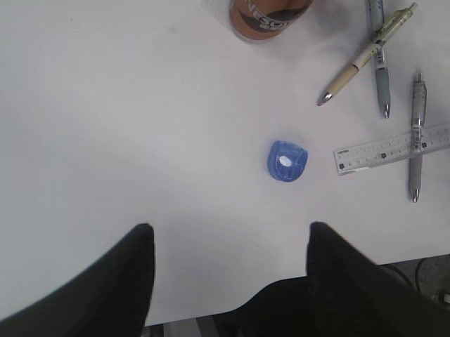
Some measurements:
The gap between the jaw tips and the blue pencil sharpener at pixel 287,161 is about 24 centimeters.
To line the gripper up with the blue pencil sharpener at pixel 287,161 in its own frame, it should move 6 centimeters to the right and 6 centimeters down.
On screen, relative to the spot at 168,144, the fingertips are lower.
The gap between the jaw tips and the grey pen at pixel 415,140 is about 35 centimeters.
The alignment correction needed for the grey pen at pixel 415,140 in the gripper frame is 21 centimeters to the right and 5 centimeters down.
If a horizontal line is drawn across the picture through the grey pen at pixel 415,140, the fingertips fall below it.
